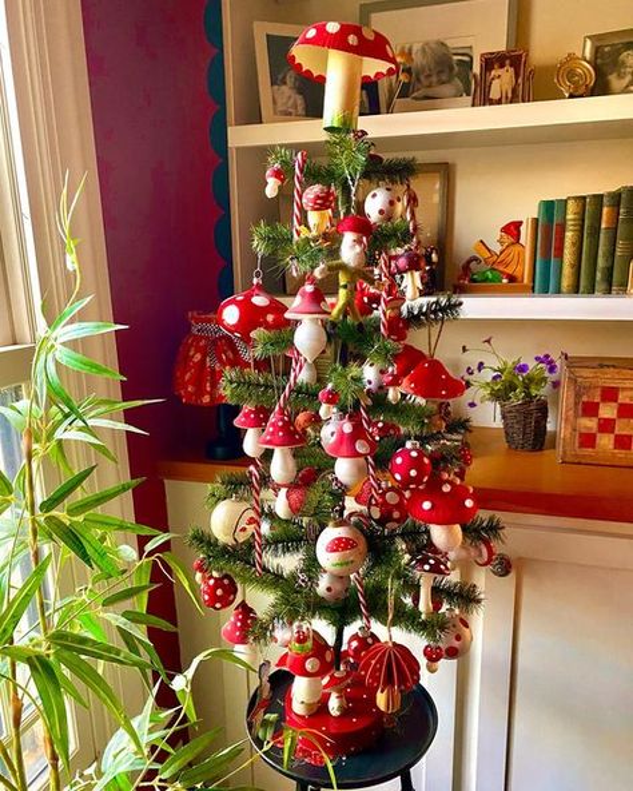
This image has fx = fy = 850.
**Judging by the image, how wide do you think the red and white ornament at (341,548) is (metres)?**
0.071 m

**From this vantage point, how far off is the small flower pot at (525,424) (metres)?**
1.665 m

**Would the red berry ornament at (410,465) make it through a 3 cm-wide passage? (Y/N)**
N

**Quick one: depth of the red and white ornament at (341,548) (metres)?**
1.122 m

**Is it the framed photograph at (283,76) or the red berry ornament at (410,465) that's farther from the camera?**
The framed photograph

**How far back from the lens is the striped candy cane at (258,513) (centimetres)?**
123.7 cm

